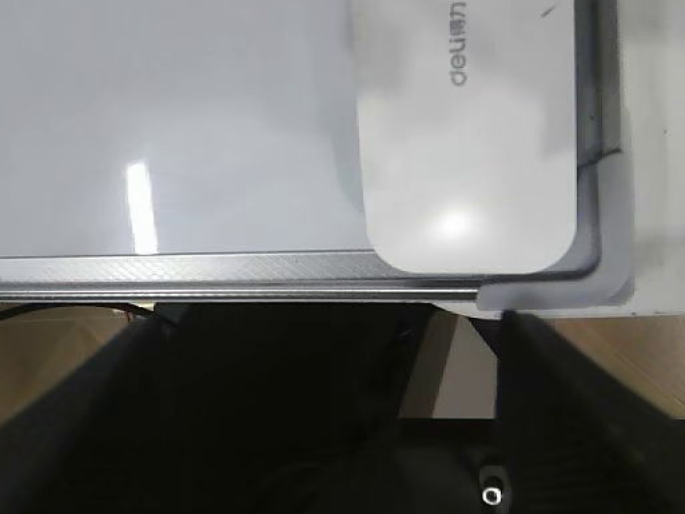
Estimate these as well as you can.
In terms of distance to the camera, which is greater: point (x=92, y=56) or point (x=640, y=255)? point (x=92, y=56)
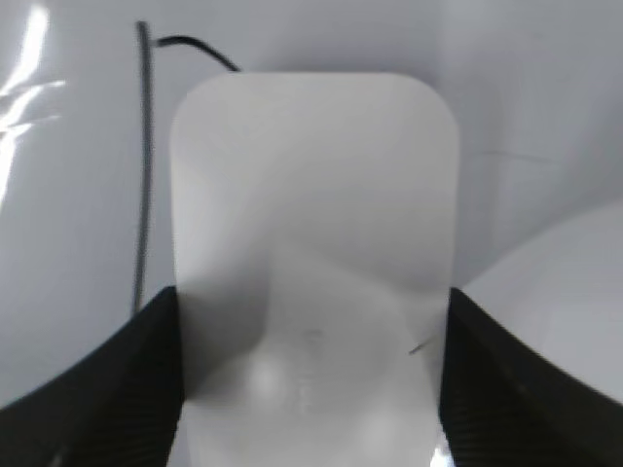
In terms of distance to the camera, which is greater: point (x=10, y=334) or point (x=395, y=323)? point (x=10, y=334)
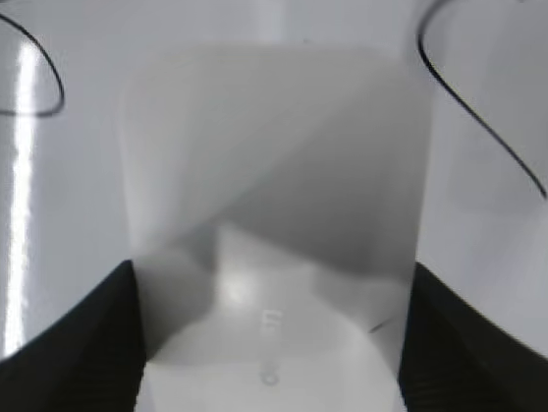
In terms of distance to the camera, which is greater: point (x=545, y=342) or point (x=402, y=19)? point (x=545, y=342)
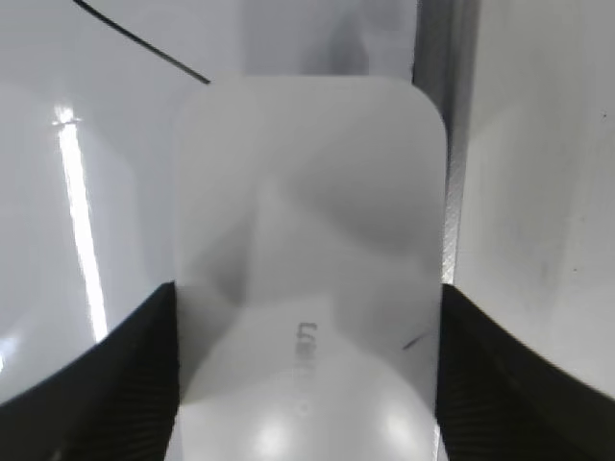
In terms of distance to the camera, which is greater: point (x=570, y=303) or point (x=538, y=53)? point (x=570, y=303)
